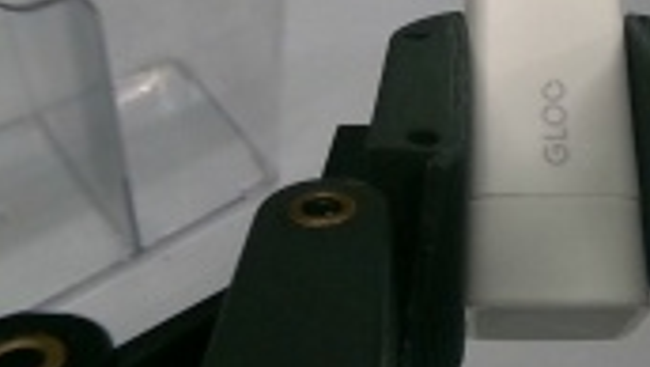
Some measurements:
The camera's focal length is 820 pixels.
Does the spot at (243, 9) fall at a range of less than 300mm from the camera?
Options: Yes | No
Yes
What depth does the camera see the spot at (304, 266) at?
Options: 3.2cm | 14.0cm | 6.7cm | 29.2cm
6.7cm
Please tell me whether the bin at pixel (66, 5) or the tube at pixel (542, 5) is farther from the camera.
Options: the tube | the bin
the bin
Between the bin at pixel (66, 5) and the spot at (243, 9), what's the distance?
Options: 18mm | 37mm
37mm
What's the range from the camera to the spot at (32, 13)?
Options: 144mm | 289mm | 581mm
144mm
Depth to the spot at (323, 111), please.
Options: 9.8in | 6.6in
9.8in
